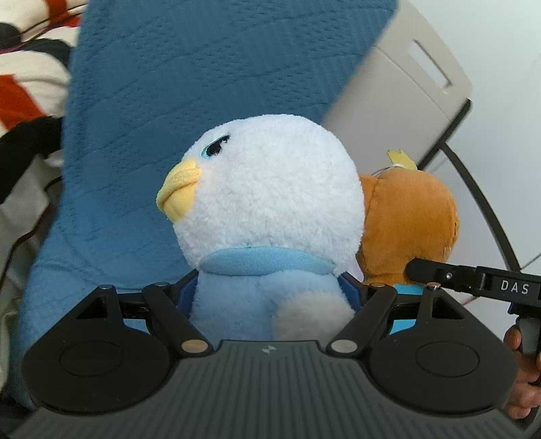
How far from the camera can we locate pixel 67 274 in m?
0.285

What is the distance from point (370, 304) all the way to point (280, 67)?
25.1 cm

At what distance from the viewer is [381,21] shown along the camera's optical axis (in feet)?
0.651

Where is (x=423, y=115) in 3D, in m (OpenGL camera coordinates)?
(0.262, 0.177, -0.361)

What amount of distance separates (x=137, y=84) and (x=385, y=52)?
1.051 ft

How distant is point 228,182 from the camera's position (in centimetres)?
10.2

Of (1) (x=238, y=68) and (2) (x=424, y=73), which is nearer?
(1) (x=238, y=68)

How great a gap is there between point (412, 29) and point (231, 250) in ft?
1.234

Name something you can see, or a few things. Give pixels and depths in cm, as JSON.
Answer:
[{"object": "blue cushion", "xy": [203, 84], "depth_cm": 24.6}]

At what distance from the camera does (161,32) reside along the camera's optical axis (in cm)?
19.1

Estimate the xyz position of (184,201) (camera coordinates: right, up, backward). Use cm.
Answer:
(-3.9, 0.6, -10.5)

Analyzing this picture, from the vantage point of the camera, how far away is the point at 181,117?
0.269 metres

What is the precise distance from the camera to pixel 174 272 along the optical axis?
1.307 feet

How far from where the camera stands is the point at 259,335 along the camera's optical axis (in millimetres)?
88

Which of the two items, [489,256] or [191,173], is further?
[489,256]

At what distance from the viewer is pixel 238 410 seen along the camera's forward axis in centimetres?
4.0

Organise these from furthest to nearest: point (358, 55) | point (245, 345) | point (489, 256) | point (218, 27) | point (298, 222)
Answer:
point (489, 256), point (358, 55), point (218, 27), point (298, 222), point (245, 345)

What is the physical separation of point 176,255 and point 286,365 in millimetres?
394
